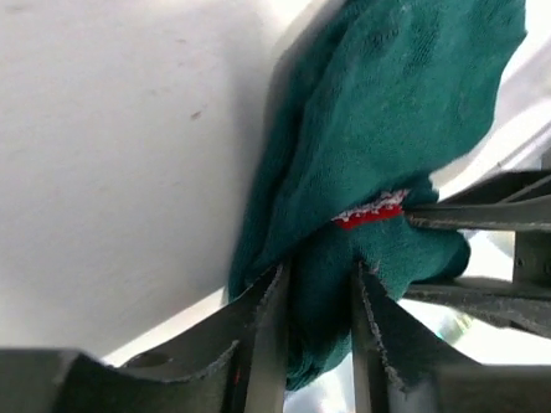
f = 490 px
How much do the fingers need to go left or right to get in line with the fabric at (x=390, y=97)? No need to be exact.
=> 2cm right or so.
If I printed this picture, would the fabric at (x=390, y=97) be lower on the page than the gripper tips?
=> No.
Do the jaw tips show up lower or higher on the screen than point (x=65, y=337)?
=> The jaw tips are higher in the shot.
